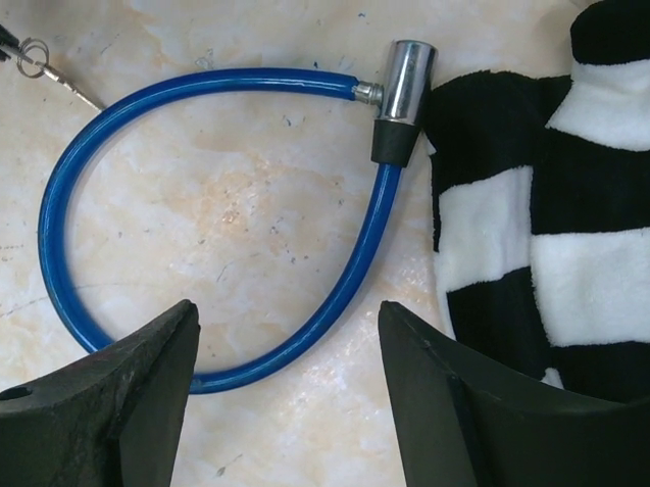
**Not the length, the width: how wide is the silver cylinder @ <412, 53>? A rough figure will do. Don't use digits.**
one inch

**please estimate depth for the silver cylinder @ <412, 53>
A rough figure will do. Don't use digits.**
eight inches

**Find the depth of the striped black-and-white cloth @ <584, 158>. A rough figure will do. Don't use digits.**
eight inches

